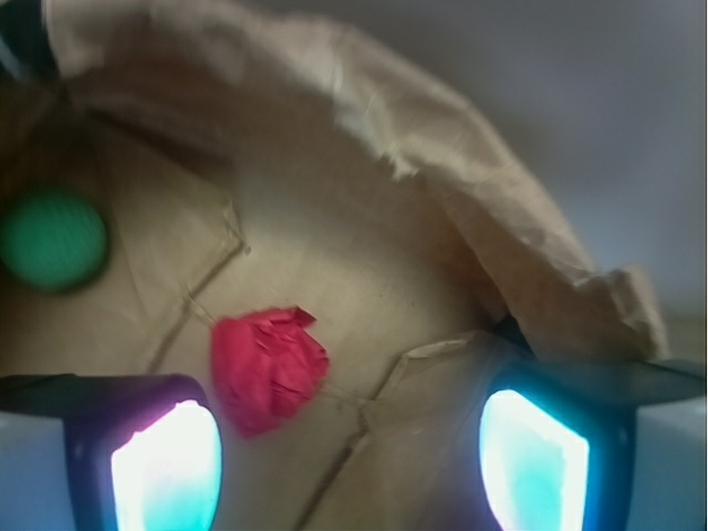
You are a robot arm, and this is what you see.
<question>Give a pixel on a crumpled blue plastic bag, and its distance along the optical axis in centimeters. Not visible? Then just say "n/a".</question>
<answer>n/a</answer>
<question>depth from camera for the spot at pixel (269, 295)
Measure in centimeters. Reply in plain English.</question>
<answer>The camera depth at the spot at pixel (269, 295) is 17.5 centimetres.</answer>
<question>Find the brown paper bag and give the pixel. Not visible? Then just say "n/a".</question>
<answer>(365, 133)</answer>
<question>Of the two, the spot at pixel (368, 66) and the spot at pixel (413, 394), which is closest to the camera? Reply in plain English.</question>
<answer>In this photo, of the spot at pixel (368, 66) and the spot at pixel (413, 394), the one closer to the camera is the spot at pixel (368, 66).</answer>
